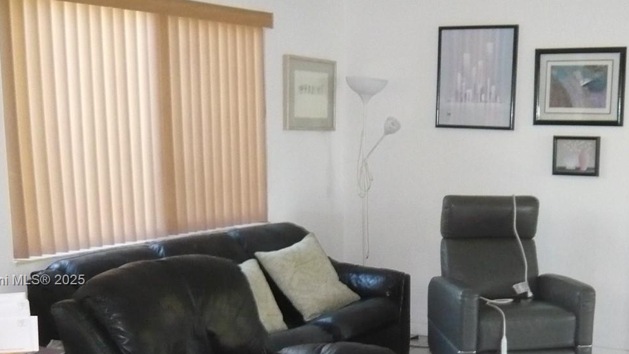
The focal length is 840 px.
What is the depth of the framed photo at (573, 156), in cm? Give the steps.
Edge pixels: (552, 156), (599, 156)
Physical size ≈ 29.3 cm
Size in pixels = 599 − 552 = 47 px
Depth = focal length × physical size ÷ size in pixels = 840 × 29.3 ÷ 47 = 523.7 cm
